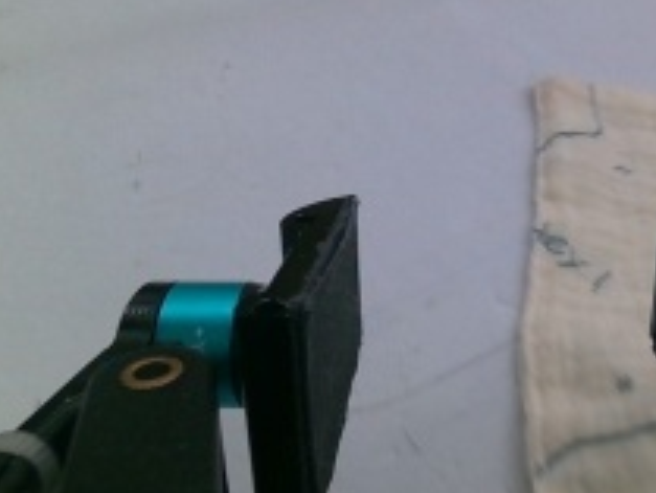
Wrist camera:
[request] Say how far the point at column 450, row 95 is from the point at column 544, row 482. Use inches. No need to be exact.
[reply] 6 in
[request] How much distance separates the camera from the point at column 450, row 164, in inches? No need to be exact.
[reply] 9 in
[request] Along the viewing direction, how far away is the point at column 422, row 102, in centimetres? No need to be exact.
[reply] 24 cm
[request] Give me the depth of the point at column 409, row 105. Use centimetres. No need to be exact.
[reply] 24 cm
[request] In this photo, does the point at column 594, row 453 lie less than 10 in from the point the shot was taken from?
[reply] Yes
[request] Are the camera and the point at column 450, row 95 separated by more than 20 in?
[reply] No
